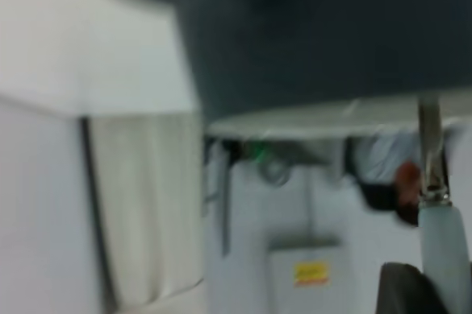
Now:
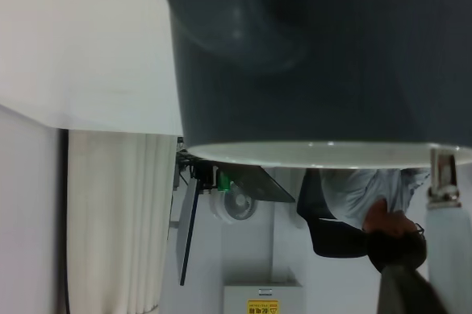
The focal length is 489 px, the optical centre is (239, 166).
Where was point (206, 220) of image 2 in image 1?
[242, 190]
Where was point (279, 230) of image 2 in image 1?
[317, 192]
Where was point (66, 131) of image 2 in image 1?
[85, 120]
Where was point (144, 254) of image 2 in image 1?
[181, 231]
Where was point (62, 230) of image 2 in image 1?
[99, 217]
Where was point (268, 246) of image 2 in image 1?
[307, 210]
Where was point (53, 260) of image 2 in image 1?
[94, 247]
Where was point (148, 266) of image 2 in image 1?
[187, 243]
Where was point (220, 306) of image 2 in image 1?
[267, 273]
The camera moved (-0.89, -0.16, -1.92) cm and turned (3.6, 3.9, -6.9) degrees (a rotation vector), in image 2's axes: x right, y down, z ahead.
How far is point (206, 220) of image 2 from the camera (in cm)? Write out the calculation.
Same point in image 1: (242, 190)
Lens distortion: small
Without the rotation = (242, 190) rotated by (-3.6, -3.9, 6.9) degrees = (204, 219)
Shift in x = 204 − 206 = -2 px, too small to triangulate
Depth ≈ 348.3 cm
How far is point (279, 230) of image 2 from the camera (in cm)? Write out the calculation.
Same point in image 1: (317, 192)
Lens distortion: small
Without the rotation = (317, 192) rotated by (-3.6, -3.9, 6.9) degrees = (278, 230)
Shift in x = 278 − 279 = -1 px, too small to triangulate
Depth ≈ 351.3 cm
